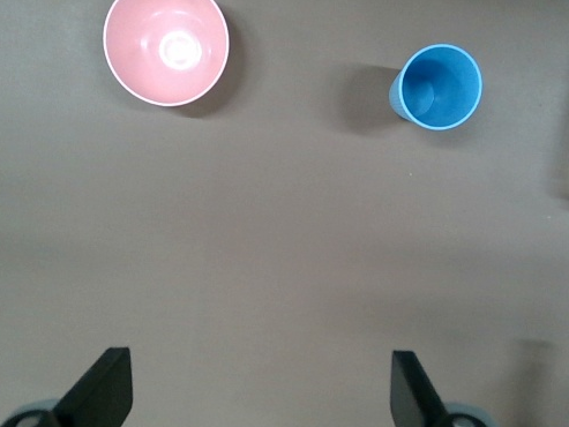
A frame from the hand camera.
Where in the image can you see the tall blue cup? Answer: <440, 87>
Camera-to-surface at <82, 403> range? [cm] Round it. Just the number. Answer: 12
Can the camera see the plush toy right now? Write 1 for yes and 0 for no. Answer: 0
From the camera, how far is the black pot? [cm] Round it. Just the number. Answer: black pot not found
